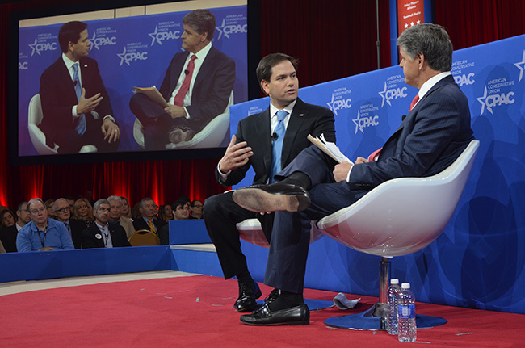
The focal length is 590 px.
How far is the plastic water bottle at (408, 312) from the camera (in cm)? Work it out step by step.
Opposite edges: (406, 282), (407, 342)
True span ≈ 18.1 cm
Span in the image = √((407 − 406)² + (342 − 282)²) = 60 px
Distance = focal length × true span / span in the image = 590 × 18.1 / 60 = 178.0 cm
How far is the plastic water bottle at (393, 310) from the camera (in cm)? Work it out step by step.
Opposite edges: (394, 278), (391, 334)
True span ≈ 18.8 cm
Span in the image = √((394 − 391)² + (334 − 278)²) = 56 px
Distance = focal length × true span / span in the image = 590 × 18.8 / 56 = 198.1 cm
